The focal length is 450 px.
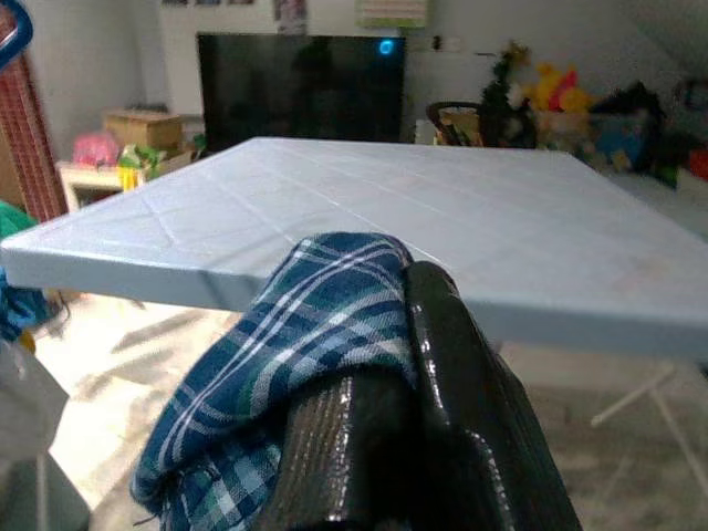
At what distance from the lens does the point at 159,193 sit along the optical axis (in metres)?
0.598

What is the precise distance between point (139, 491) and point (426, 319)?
61mm

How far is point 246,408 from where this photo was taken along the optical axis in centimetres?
6.6

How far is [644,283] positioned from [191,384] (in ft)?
1.506

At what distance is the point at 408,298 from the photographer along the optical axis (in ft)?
0.253

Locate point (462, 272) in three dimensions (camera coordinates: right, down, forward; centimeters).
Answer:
(10.3, 0.9, 41.5)

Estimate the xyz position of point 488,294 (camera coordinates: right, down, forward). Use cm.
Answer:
(11.8, 2.7, 38.9)

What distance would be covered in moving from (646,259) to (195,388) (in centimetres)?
52.7

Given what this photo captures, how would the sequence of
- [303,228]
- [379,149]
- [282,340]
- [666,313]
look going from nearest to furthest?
[282,340] < [666,313] < [303,228] < [379,149]

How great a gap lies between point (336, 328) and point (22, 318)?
2.222 feet

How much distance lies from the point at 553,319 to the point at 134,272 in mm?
389

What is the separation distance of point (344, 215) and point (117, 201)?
28.4 cm

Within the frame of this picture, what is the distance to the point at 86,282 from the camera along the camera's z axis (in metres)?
0.438

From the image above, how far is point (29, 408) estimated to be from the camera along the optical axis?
1.854 feet

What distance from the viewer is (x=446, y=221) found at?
0.549m

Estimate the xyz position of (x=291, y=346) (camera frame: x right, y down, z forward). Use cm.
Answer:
(-0.9, 1.2, 6.6)

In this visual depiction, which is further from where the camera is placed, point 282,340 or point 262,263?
point 262,263

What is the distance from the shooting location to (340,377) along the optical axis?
0.060m

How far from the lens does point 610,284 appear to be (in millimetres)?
413

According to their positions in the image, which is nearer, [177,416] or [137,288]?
[177,416]

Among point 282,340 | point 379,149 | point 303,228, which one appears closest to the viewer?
point 282,340

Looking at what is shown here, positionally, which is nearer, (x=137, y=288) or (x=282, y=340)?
(x=282, y=340)

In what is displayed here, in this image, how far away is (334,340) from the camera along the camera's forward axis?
64 mm
